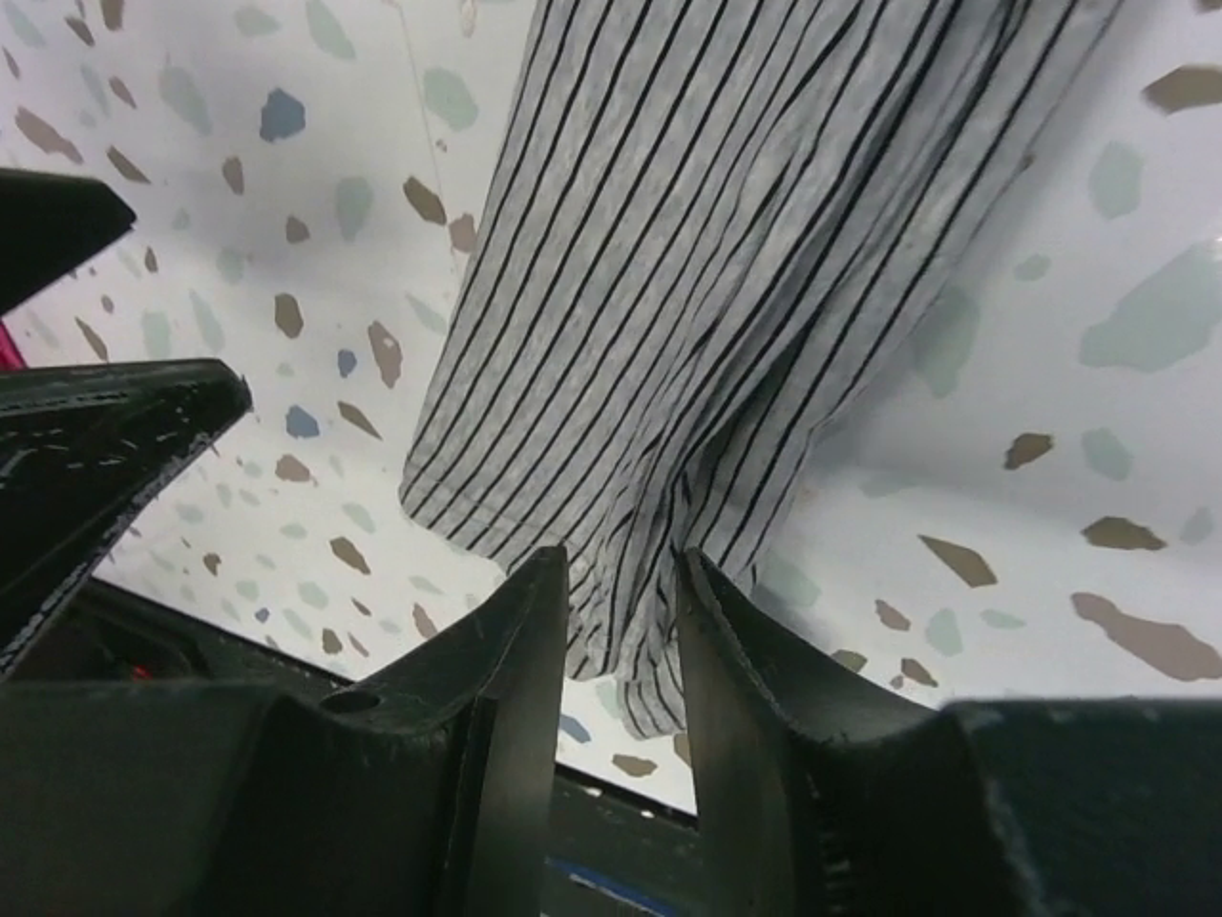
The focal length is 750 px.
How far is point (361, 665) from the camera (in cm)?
33.1
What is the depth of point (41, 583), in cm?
13.5
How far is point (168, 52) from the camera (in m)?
0.200
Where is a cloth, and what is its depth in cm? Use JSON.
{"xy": [745, 186], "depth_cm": 14.1}
